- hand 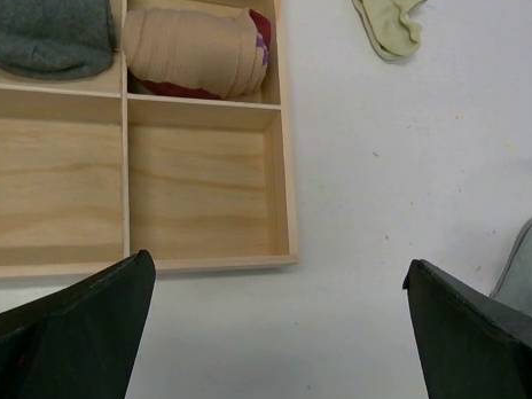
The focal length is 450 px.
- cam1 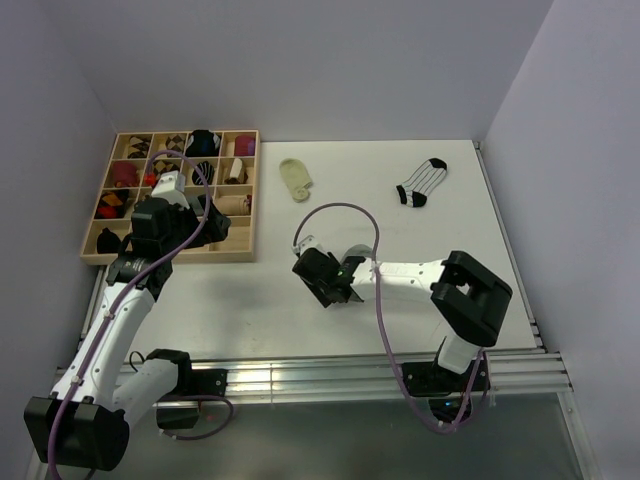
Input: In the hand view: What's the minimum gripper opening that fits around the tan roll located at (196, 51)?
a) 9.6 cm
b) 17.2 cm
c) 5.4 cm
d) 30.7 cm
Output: c) 5.4 cm
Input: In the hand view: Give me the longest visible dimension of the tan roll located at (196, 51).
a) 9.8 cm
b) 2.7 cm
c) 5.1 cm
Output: a) 9.8 cm
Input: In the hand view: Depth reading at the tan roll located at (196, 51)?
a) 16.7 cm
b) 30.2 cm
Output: b) 30.2 cm
